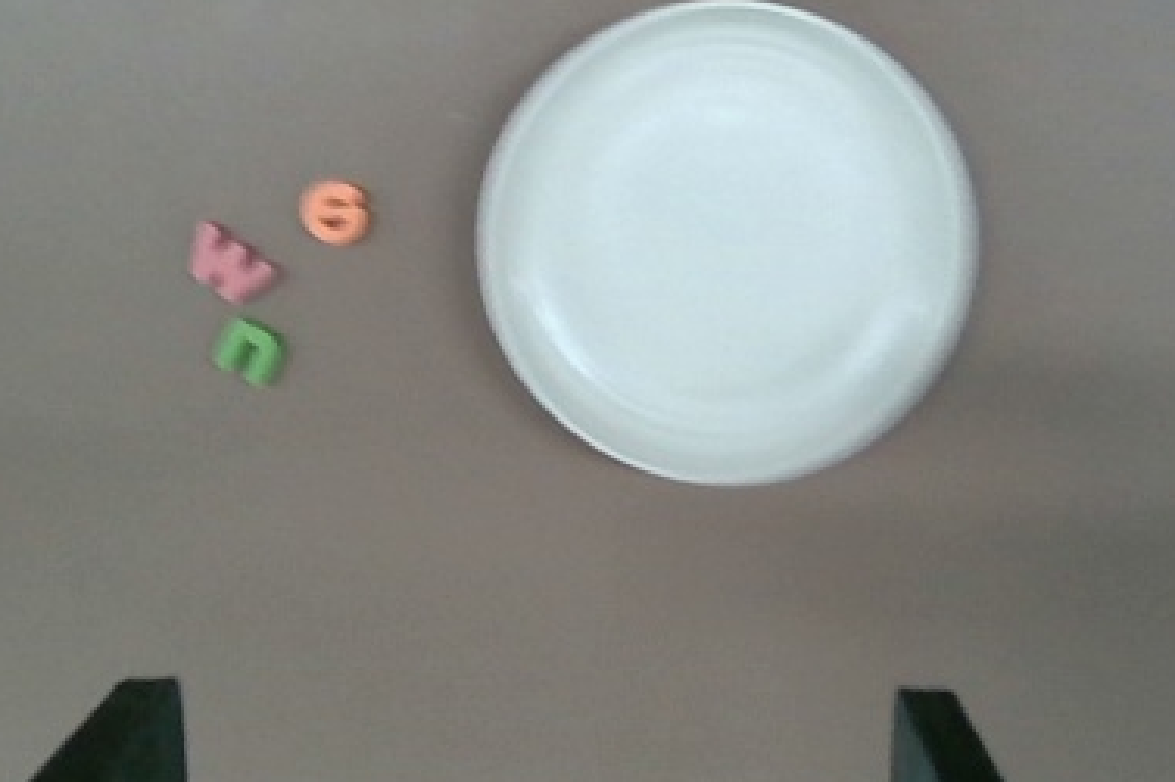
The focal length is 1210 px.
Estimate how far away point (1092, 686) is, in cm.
54.1
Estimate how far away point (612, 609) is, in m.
0.542
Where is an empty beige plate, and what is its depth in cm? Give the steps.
Location: (727, 241)
Edges: (475, 243), (977, 243)
Size in the image = 977 - 475 = 502 px
True size: about 20.4 cm
Distance from the camera = focal length * true size / size in the image = 1210 * 20.4 / 502 = 49.2 cm
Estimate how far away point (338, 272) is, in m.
0.522
